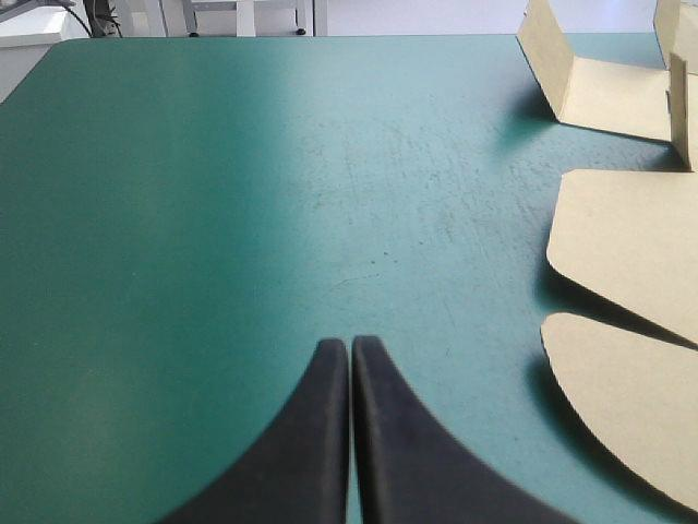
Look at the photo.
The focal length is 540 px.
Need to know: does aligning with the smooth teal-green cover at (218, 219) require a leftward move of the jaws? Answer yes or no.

Yes

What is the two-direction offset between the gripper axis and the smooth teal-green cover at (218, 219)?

Left: 3.9 in / down: 2.7 in

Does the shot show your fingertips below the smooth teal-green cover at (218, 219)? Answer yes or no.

Yes

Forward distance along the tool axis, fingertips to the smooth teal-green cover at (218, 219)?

About 12.1 in

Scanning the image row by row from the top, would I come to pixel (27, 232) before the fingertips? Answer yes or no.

Yes

